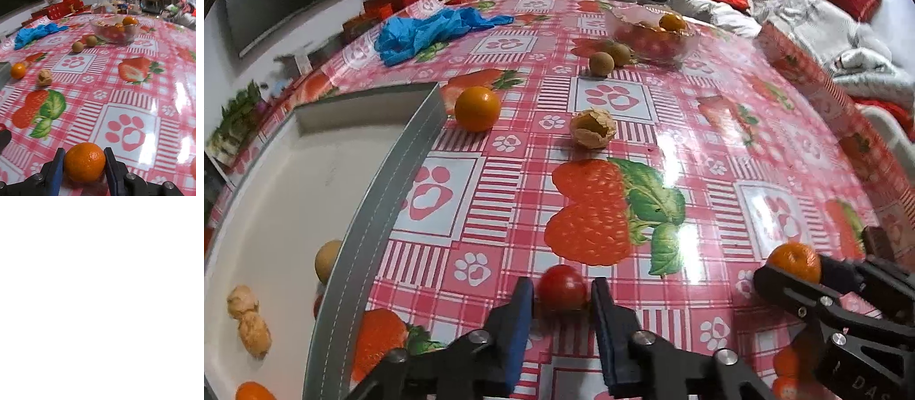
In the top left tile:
From where this photo was taken, how far away is pixel (182, 104)? Answer in m. Number only.
0.160
From the camera's point of view, is the tangerine at (84, 161) or pixel (80, 112) farther away?
pixel (80, 112)
How much depth separates pixel (99, 174) from pixel (134, 87)? Answer in m. Number only.
0.094
